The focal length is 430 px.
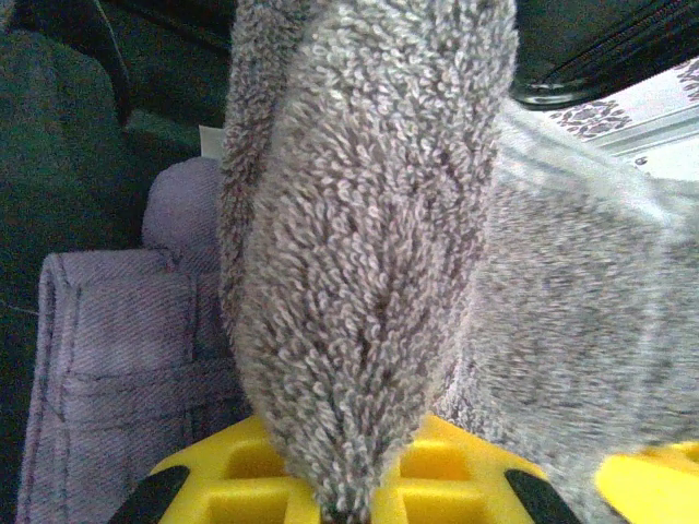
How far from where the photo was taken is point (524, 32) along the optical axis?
0.247 m

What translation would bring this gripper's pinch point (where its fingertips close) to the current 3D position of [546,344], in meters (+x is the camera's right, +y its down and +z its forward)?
(0.074, -0.005, 0.063)

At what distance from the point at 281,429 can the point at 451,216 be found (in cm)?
4.2

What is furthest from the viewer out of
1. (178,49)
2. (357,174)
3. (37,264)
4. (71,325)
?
(178,49)

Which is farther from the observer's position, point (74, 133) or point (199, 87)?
point (199, 87)

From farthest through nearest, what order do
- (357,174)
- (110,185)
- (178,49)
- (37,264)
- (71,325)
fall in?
1. (178,49)
2. (110,185)
3. (37,264)
4. (71,325)
5. (357,174)

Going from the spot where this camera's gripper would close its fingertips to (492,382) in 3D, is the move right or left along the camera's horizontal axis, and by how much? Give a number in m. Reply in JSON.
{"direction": "right", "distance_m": 0.051}

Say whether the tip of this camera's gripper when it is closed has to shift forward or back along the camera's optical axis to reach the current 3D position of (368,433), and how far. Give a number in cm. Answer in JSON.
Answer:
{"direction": "back", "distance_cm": 3.2}

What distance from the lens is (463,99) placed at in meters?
0.068

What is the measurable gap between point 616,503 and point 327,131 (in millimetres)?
157

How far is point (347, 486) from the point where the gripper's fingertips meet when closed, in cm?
3.5

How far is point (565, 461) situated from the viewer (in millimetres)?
147

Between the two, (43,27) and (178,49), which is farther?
(178,49)

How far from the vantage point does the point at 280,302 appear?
65 millimetres

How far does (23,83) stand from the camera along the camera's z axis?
5.26 inches

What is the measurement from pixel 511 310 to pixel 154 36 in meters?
0.189

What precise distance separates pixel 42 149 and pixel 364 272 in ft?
0.430

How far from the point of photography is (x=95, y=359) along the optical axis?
104 mm

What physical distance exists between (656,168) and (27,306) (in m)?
0.727

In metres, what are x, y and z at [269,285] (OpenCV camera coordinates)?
(-0.011, 0.003, 0.066)

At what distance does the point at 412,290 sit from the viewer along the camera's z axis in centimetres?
6.6

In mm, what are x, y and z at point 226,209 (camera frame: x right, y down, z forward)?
(-26, -13, 96)

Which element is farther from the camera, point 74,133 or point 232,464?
point 74,133

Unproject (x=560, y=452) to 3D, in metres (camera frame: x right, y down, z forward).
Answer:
(0.076, 0.065, 0.148)

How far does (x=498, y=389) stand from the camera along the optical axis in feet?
0.487

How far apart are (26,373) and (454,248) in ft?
0.430

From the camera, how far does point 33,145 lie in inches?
5.37
